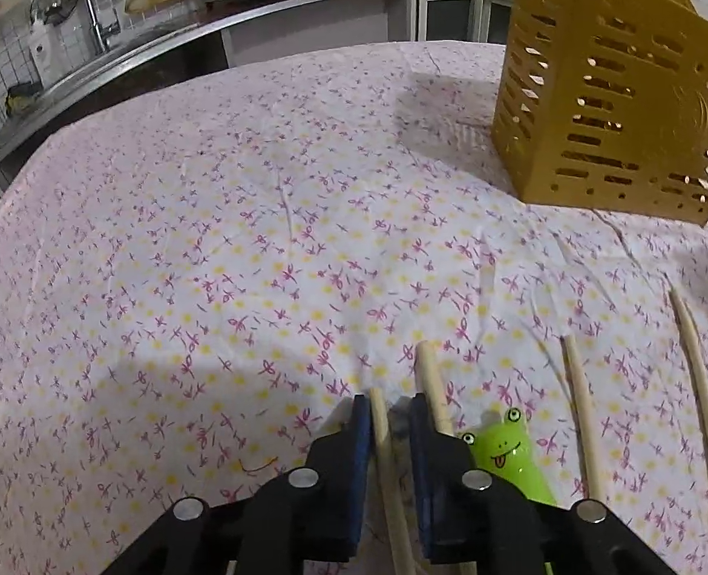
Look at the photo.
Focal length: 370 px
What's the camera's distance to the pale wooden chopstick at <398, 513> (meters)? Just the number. 0.098
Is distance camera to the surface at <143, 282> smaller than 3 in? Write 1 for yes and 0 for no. 0
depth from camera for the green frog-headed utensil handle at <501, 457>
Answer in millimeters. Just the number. 95
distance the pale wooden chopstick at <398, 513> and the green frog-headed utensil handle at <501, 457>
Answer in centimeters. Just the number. 3.6
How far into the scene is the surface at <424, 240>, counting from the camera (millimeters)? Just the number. 162
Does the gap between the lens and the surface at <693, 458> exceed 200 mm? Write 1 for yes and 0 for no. 0
